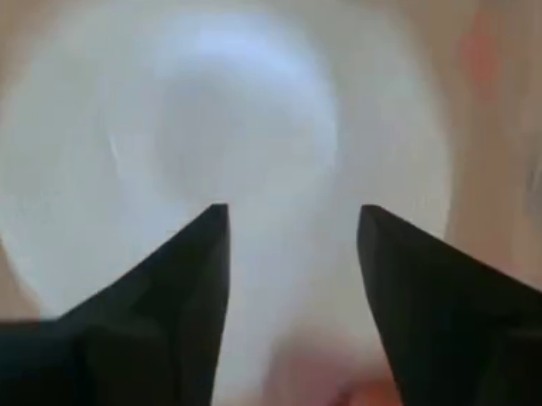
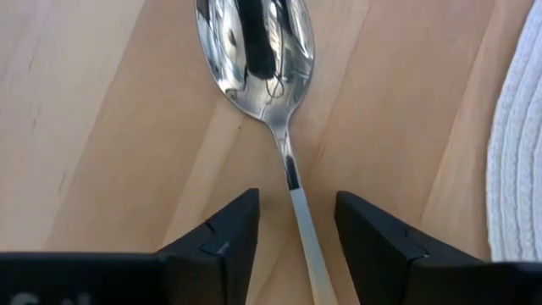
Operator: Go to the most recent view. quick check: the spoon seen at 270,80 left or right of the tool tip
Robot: The spoon seen at 270,80? left.
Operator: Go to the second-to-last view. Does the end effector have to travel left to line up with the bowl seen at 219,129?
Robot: yes
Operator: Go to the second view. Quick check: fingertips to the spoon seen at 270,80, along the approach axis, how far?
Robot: 1.3 centimetres ahead.
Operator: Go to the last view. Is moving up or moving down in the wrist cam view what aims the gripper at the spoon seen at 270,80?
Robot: The gripper should go up.
